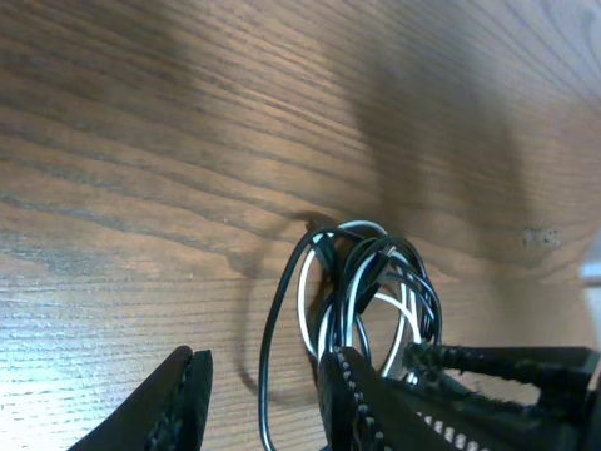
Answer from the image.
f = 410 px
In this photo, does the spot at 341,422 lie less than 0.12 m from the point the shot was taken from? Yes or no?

yes

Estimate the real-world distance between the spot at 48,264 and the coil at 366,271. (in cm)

16.1

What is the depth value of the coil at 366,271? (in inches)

9.3

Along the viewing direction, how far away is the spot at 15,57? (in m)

0.137

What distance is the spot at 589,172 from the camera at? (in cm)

48.5

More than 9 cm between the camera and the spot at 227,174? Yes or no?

yes

